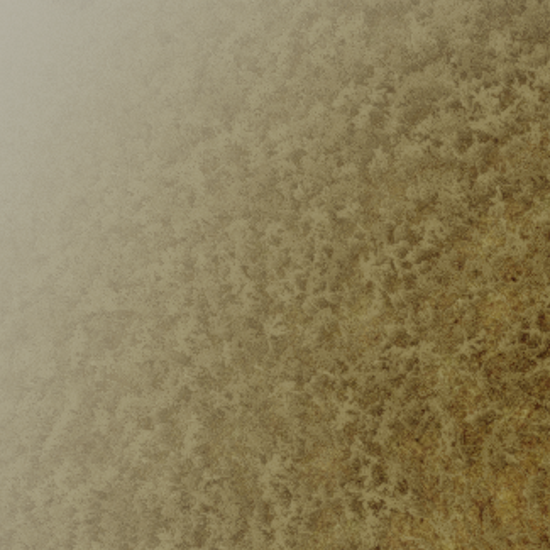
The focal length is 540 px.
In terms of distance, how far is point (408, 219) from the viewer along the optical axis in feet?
28.1

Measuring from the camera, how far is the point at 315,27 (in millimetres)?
10990

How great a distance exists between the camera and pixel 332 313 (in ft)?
28.9

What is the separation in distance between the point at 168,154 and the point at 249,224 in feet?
13.2

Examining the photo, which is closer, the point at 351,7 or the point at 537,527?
the point at 537,527

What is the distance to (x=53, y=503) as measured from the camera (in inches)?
417

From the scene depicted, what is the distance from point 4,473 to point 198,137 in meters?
8.11

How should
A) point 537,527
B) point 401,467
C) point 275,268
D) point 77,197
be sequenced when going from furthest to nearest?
1. point 77,197
2. point 275,268
3. point 401,467
4. point 537,527

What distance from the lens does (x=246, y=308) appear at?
30.9 feet

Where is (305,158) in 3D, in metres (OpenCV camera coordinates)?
(0.56, -2.11, 9.45)

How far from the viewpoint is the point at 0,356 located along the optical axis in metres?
13.9

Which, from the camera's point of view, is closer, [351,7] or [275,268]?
[275,268]

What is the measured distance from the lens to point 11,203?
1712 cm

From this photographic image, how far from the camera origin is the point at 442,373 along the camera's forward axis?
7382 millimetres

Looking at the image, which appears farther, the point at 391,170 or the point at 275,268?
the point at 275,268

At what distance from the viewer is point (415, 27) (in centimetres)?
947

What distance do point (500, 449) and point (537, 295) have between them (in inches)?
80.1

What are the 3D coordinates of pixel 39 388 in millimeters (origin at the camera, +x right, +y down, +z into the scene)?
(-5120, 2407, 12600)

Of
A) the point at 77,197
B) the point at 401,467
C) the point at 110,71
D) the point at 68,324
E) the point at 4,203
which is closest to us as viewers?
the point at 401,467

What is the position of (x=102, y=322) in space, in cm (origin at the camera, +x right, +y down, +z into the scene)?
(-359, 93, 1181)

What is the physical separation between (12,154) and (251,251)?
42.9 feet

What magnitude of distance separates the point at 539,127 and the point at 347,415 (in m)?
5.06

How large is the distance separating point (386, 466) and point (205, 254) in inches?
215
